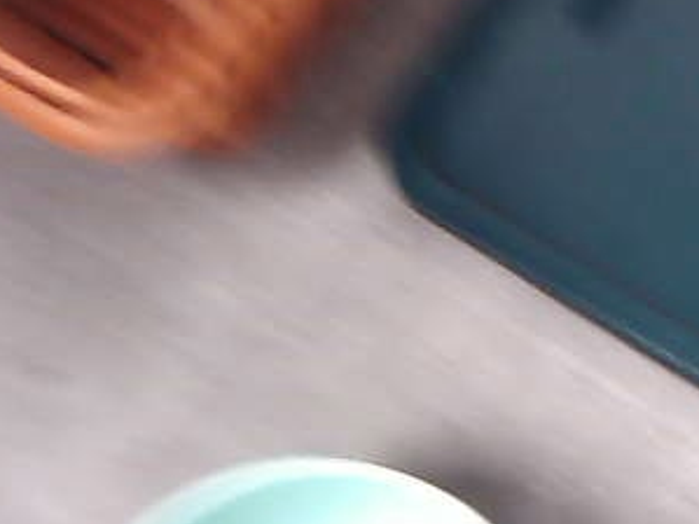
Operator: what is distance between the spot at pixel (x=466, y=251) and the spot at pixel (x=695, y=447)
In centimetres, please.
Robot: 9.1 centimetres
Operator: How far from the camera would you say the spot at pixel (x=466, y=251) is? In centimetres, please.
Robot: 31.7 centimetres
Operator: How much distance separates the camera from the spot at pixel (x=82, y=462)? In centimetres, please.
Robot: 32.7 centimetres
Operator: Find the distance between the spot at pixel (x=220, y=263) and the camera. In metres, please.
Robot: 0.341 metres
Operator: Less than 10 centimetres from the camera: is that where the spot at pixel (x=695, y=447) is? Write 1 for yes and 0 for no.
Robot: 0
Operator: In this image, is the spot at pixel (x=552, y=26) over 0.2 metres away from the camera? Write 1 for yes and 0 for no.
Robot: 1
